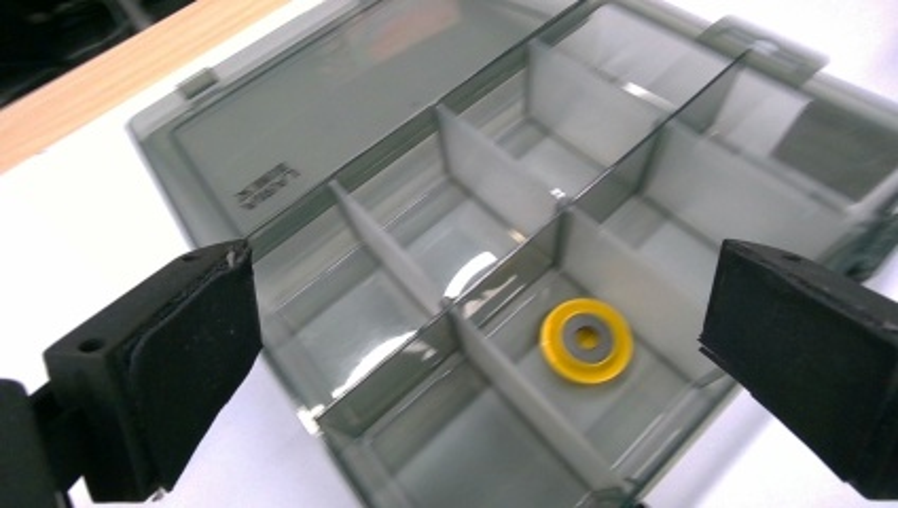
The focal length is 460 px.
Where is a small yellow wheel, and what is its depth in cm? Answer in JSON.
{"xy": [585, 333], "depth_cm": 15.9}
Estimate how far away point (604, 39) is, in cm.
20.9
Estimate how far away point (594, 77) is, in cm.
16.7
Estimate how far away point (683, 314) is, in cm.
13.1
